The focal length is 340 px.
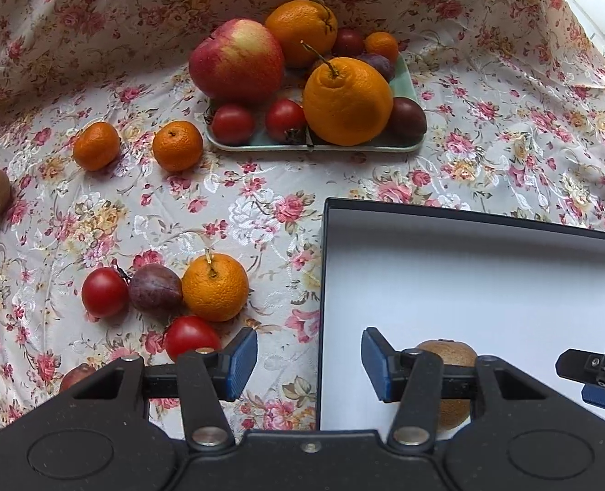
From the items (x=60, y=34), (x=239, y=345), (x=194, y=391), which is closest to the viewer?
(x=194, y=391)

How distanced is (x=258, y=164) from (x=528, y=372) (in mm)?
270

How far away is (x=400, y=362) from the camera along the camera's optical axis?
10.1cm

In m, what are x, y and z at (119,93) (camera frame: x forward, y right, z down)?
(0.285, -0.185, -0.154)

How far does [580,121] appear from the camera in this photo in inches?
11.66

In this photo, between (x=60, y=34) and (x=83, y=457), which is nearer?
(x=83, y=457)

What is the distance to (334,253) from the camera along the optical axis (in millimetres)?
236

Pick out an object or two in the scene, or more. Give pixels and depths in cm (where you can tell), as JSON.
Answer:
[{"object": "mandarin", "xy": [214, 287], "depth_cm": 19.4}, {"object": "kiwi", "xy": [448, 356]}, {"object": "pale green tray", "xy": [310, 144], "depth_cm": 25.2}, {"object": "apple", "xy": [236, 61], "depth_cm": 21.8}, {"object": "box", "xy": [469, 285], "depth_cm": 23.1}, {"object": "floral cloth", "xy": [493, 151], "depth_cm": 27.8}]

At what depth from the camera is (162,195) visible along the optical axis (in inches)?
9.81

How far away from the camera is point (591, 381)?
119 mm

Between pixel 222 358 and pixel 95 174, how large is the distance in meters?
0.236

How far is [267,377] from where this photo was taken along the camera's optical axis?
0.209 meters

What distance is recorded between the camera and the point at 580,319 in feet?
0.737

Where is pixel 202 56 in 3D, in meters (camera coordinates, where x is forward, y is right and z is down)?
(0.221, -0.075, -0.142)

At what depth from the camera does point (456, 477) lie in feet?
0.145

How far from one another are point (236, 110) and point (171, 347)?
0.177 meters

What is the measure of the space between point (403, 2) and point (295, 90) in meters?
0.152
